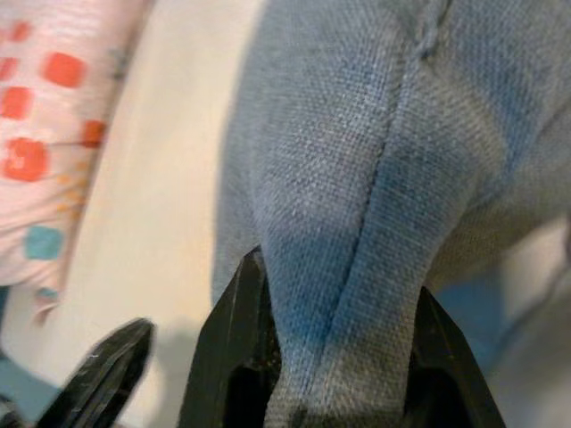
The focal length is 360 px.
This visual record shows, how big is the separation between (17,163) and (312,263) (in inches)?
24.59

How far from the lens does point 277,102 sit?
8.2cm

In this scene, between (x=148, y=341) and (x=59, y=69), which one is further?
(x=59, y=69)

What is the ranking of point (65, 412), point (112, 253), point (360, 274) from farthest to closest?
1. point (112, 253)
2. point (65, 412)
3. point (360, 274)

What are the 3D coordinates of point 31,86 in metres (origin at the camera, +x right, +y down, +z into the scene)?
(-0.394, -0.190, 0.565)

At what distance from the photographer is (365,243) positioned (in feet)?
0.20

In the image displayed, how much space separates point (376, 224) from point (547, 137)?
2.25 inches

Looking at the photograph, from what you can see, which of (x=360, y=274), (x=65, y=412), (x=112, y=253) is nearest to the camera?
(x=360, y=274)

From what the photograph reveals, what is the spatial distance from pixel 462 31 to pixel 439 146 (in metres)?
0.02

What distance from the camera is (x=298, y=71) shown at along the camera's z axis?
78mm

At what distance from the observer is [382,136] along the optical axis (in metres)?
0.06

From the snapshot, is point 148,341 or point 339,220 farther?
point 148,341

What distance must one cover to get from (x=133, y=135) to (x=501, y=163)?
0.56 meters

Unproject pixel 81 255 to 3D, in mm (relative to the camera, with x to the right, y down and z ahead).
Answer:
(-300, 69, 535)

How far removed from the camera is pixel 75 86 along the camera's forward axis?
0.58 m

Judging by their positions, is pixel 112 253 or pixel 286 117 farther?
pixel 112 253

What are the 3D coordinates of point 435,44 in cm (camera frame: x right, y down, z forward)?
(2.8, -3.0, 6.6)

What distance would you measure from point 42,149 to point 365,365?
2.064ft

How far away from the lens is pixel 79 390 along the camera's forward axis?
0.20 metres

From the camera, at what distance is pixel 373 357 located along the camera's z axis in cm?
6.1

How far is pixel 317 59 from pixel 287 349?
56 mm

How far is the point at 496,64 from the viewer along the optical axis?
6.9 cm

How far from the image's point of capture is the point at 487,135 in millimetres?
69
